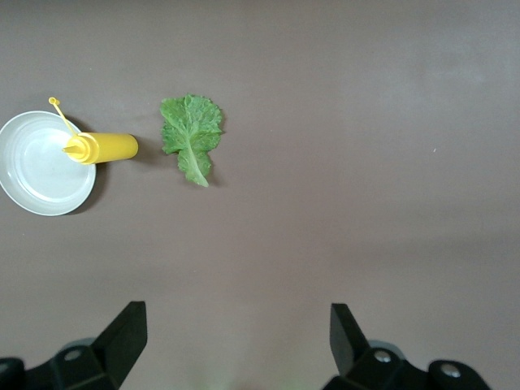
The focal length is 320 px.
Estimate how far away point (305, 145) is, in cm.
58.0
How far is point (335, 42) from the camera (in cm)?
54.8
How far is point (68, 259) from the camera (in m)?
0.646
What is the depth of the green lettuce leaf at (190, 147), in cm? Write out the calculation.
Actual size ≈ 15.6 cm
Endpoints: (190, 94), (190, 180)
Size in the image = 180 − 94 = 86 px
Depth = focal length × actual size / size in the image = 320 × 15.6 / 86 = 58.0 cm
